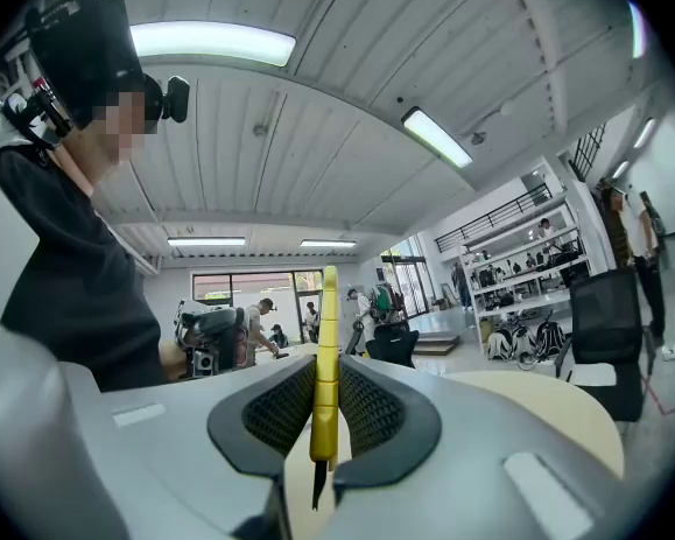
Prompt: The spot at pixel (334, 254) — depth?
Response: Somewhere near 5.24m.

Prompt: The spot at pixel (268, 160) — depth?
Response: Somewhere near 1.64m.

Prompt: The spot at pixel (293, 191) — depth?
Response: Somewhere near 2.24m.

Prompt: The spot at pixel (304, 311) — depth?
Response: Somewhere near 4.69m.

